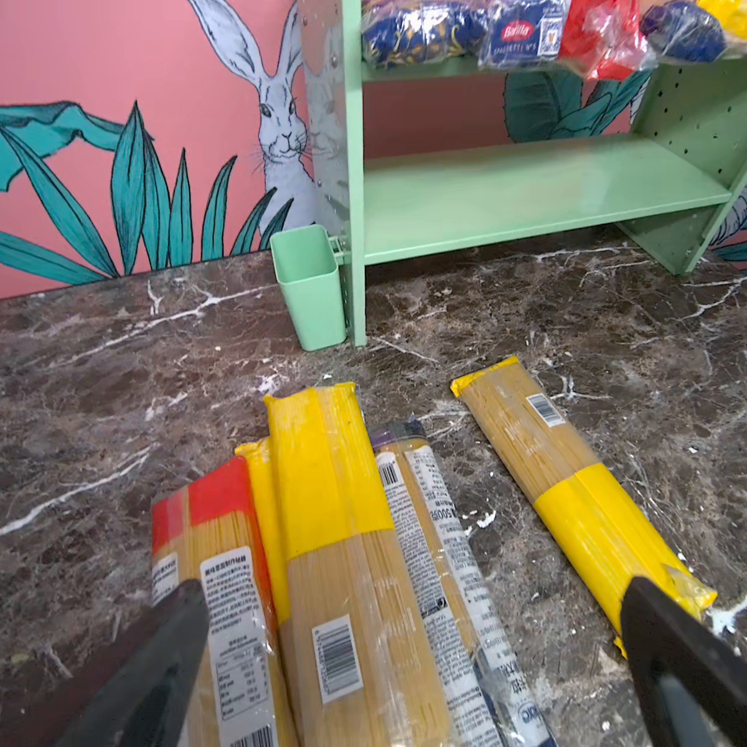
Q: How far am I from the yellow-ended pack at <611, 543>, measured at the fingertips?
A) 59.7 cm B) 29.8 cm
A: B) 29.8 cm
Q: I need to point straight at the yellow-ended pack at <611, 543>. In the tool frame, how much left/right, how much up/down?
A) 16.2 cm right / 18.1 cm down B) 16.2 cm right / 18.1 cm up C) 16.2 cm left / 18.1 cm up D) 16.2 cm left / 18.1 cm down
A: A) 16.2 cm right / 18.1 cm down
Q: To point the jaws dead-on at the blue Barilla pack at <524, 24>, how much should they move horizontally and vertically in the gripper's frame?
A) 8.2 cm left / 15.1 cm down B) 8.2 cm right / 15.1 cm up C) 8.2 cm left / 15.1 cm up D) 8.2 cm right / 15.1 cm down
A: B) 8.2 cm right / 15.1 cm up
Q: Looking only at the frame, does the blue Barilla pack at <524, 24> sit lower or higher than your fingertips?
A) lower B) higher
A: B) higher
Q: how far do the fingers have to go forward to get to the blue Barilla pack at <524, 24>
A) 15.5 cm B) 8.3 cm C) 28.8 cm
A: C) 28.8 cm
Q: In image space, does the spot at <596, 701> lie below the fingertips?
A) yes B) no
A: A) yes
